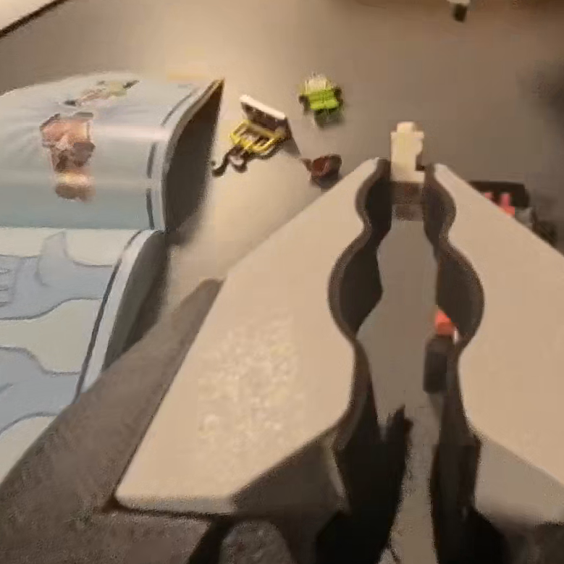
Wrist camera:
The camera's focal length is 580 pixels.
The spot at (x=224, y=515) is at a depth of 0.07 meters.
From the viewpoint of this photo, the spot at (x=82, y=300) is 0.27 meters away.
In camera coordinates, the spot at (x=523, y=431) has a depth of 0.07 meters.
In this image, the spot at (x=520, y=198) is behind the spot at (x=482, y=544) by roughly 0.05 meters.
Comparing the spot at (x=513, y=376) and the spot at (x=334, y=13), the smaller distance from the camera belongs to the spot at (x=513, y=376).
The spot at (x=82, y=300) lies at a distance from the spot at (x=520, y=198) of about 0.19 meters.
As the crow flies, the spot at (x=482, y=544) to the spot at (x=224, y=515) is 0.17 meters.
